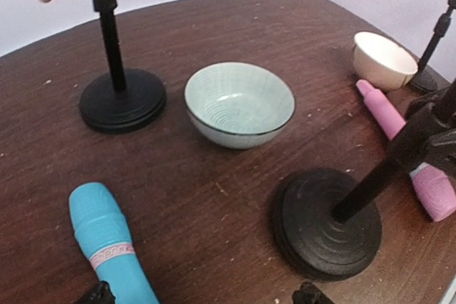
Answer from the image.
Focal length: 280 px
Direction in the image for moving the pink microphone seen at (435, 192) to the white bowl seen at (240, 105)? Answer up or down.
Up
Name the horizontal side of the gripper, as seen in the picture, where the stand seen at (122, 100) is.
Left
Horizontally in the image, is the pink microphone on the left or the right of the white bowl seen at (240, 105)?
Right
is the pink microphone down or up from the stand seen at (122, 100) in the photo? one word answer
Down
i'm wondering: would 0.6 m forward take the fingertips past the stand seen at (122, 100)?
Yep
